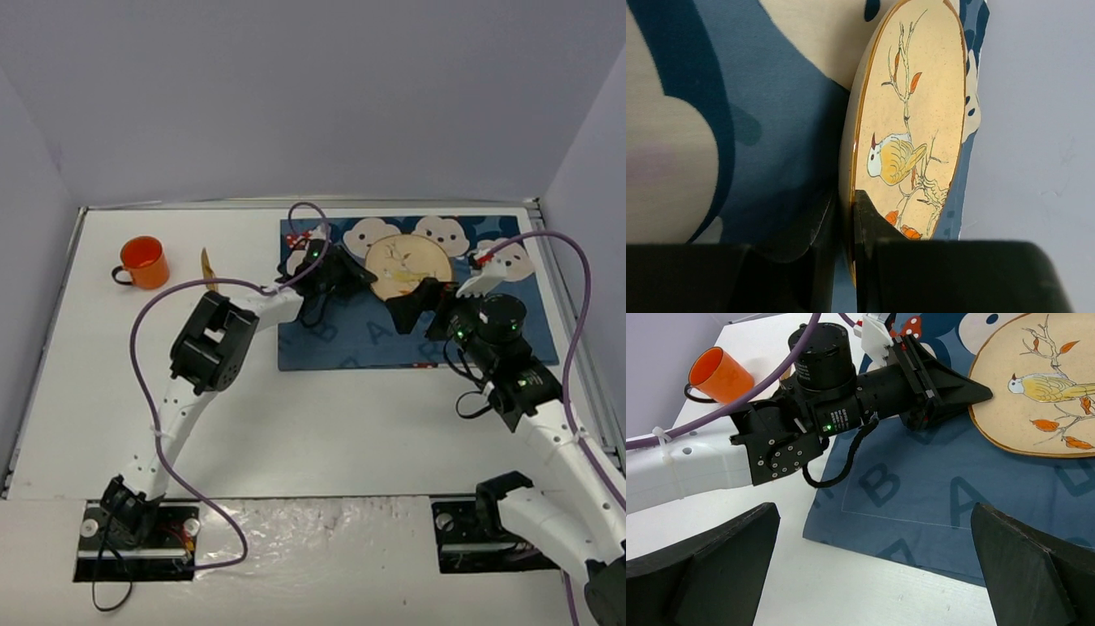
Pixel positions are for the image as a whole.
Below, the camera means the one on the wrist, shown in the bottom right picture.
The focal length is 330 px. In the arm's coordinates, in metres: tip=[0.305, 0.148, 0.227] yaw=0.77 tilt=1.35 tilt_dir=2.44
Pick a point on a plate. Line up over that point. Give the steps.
Plate: pixel (1061, 386)
Going straight down, the gripper lands at: (972, 575)
Offset right in the image ≈ 0.126 m
Offset up in the image ≈ 0.189 m
Image right, in the arm's axes = (cos(yaw), sin(yaw)) = (cos(0.77), sin(0.77)) = (0.718, 0.696)
Image up, in the arm's axes = (-sin(yaw), cos(yaw)) = (-0.696, 0.718)
Move = offset right × image right + offset up × image up = 0.126 × (0.718, 0.696) + 0.189 × (-0.696, 0.718) = (-0.041, 0.223) m
Target = tip + move = (0.305, 0.148) + (-0.041, 0.223) = (0.264, 0.371) m
Length of the move = √((-0.041)² + 0.223²) = 0.227 m
Already lined up (within 0.02 m)? 0.227 ≥ 0.02, so no
